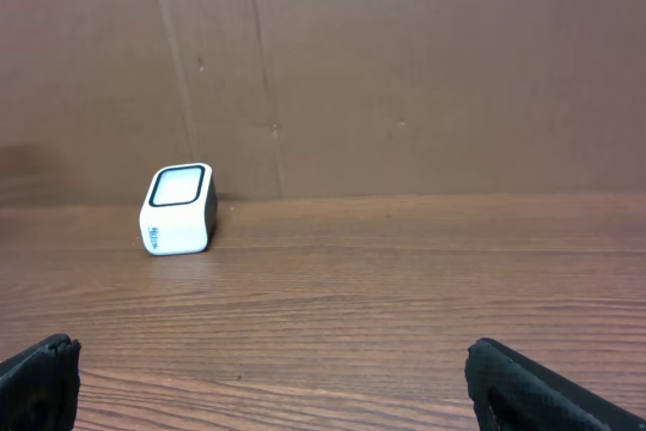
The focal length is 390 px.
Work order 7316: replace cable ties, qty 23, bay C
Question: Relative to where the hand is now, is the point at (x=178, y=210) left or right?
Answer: Left, judging by the image.

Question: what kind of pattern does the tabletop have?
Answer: It has dark wood grain streaks running mostly side to side.

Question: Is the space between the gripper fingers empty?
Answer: Yes, nothing between them.

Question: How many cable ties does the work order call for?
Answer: 23 cable ties

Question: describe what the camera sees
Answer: A small white device with a dark-outlined square on its face sits on a wooden surface in front of a plain brown backdrop, with two black gripper fingers at the bottom corners.

